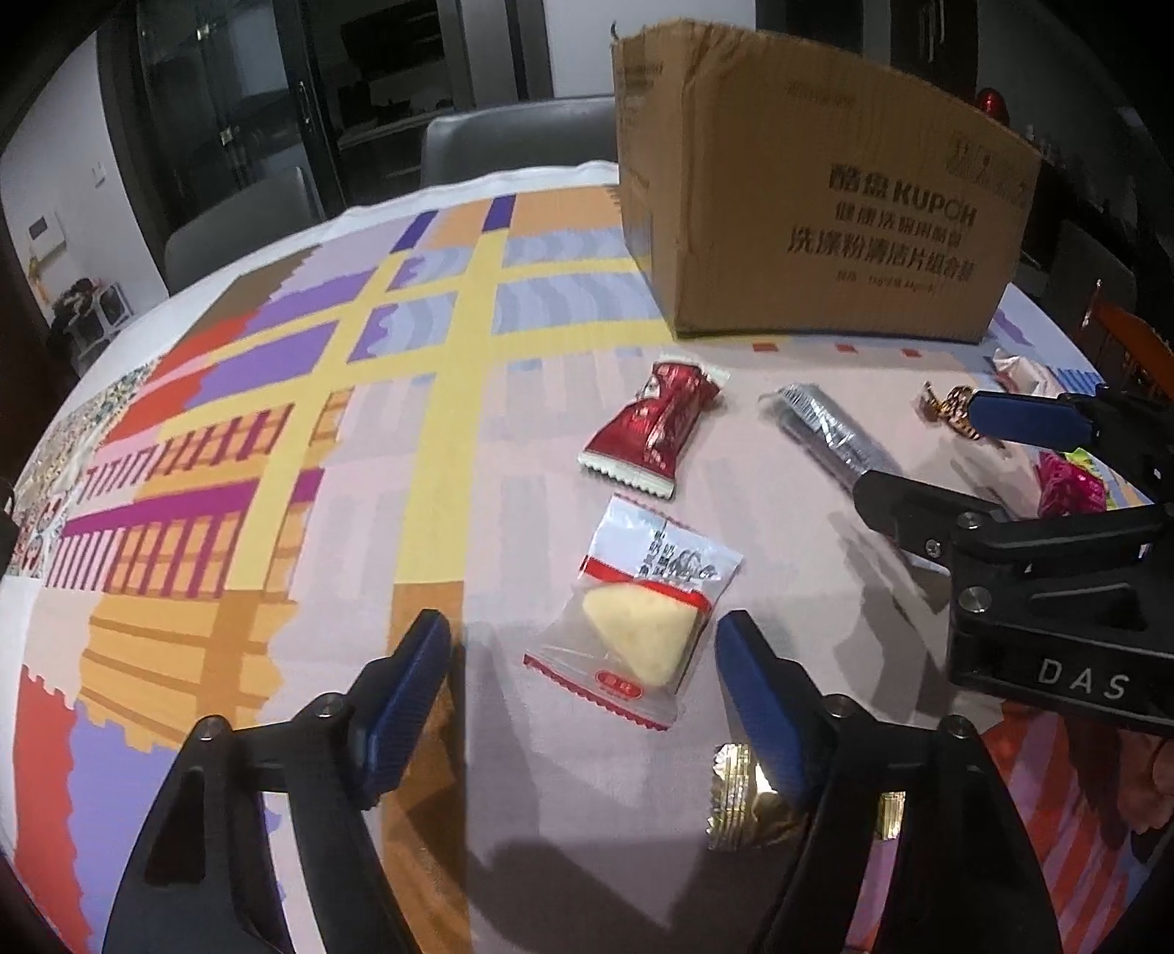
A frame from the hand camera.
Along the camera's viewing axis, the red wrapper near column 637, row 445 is 150 millimeters out.
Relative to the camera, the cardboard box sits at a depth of 138 millimeters.
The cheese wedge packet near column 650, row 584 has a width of 38 millimeters.
